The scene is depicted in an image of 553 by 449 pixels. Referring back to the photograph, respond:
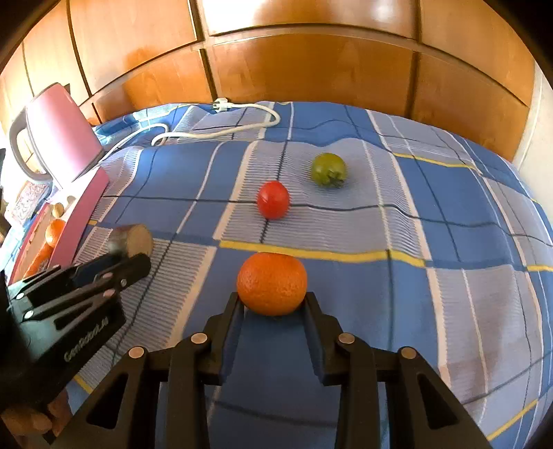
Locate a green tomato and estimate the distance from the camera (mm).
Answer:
[328, 169], 168 mm

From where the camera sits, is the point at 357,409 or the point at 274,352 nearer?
the point at 357,409

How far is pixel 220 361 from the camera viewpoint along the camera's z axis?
0.068 metres

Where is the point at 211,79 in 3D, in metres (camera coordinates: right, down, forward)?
(-0.119, -0.315, 0.315)

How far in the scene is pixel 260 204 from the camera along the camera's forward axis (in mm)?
160

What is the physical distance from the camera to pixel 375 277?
127 mm

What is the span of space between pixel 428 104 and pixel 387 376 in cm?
45.0

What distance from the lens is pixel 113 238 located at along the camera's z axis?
0.132 metres

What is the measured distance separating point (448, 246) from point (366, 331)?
4.26 inches

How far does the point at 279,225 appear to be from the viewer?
16.4cm

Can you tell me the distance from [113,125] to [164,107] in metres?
0.169

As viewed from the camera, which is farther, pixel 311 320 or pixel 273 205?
pixel 273 205

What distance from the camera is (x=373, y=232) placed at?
14.6 centimetres

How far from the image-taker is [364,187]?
171 mm

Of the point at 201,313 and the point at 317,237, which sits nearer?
the point at 201,313

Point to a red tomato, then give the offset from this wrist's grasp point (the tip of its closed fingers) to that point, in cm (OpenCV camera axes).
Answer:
(273, 200), offset (0.0, -6.6, 2.5)

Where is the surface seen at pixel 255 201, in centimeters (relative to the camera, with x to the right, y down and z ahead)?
(-1.4, -3.4, 18.3)

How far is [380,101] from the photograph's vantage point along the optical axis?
0.963 feet

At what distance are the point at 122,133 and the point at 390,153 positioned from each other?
564 millimetres
